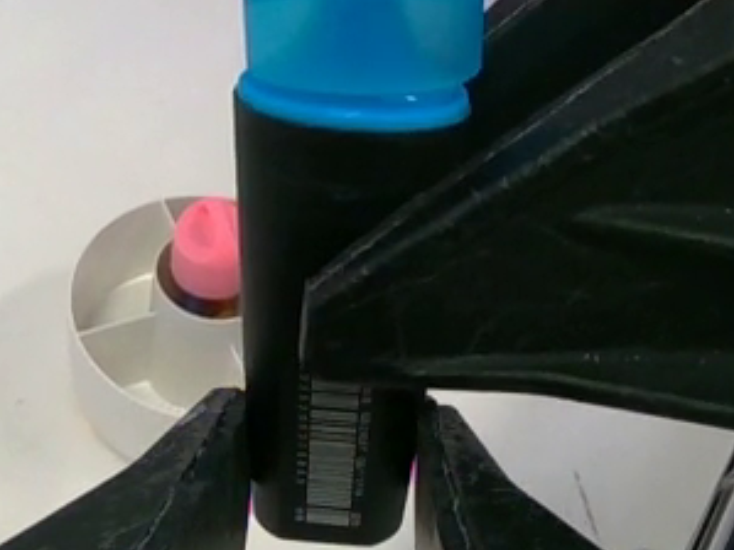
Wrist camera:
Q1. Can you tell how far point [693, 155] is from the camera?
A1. 0.108 meters

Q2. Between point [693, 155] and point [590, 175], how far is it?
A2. 0.012 meters

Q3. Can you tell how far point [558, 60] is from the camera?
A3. 0.132 meters

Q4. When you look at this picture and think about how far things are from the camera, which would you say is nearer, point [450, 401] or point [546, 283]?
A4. Point [546, 283]

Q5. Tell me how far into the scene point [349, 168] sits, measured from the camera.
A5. 0.112 meters

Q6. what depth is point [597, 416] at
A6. 0.662 meters

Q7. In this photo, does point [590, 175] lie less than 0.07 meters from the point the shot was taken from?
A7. Nope

